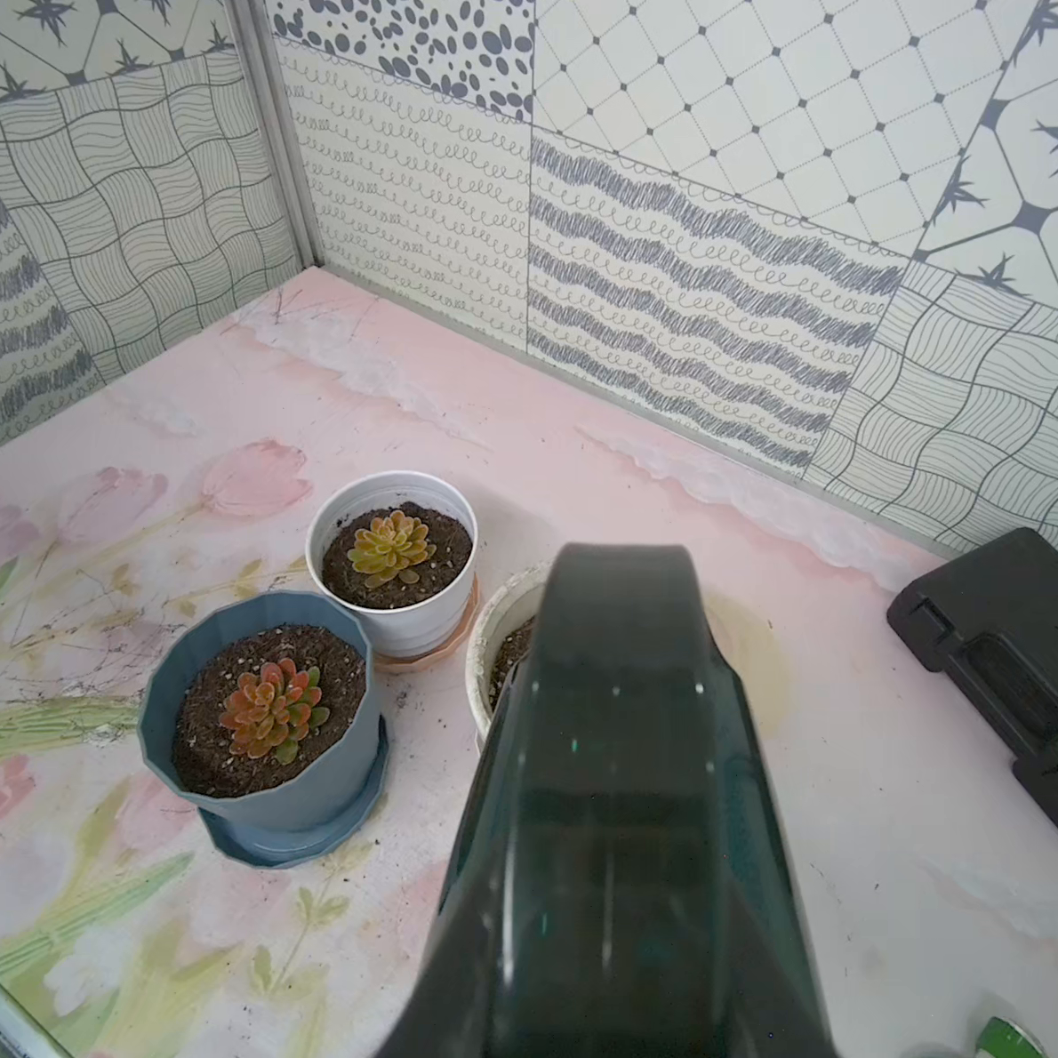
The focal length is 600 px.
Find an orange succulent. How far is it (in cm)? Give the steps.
Pixel: (274, 709)
Edges: (229, 695), (319, 725)
Size in pixels = sqrt((319 - 229)^2 + (725 - 695)^2) = 95 px
Physical size ≈ 6.0 cm
Distance from the camera = focal length * physical size / size in pixels = 600 * 6.0 / 95 = 37.9 cm
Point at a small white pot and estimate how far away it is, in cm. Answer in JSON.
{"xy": [404, 631], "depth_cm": 46.2}
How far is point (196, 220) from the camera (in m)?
0.78
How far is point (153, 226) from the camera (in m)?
0.73
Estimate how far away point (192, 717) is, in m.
0.40
